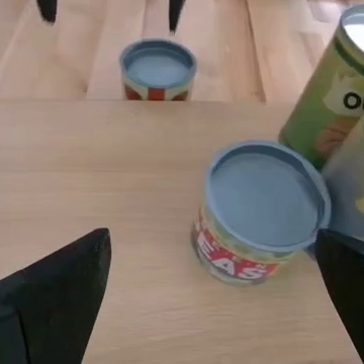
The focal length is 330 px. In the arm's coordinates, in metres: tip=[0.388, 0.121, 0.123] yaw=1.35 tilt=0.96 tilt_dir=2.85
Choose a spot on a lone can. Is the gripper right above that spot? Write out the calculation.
Lone can: pixel (260, 211)
Spot straight below the gripper: (189, 306)
Gap right in the image ≈ 0.029 m
Gap up in the image ≈ 0.033 m
Image right, in the arm's axes = (cos(yaw), sin(yaw)) = (cos(1.35), sin(1.35)) = (0.219, 0.976)
Image up, in the arm's axes = (-sin(yaw), cos(yaw)) = (-0.976, 0.219)
Move = gap right * image right + gap up * image up = 0.029 * (0.219, 0.976) + 0.033 * (-0.976, 0.219) = (-0.026, 0.036) m
Target = tip + move = (0.388, 0.121) + (-0.026, 0.036) = (0.362, 0.157) m
Length of the move = sqrt((-0.026)^2 + 0.036^2) = 0.044 m
Lined up (within 0.02 m)? 0.044 >= 0.02, so no
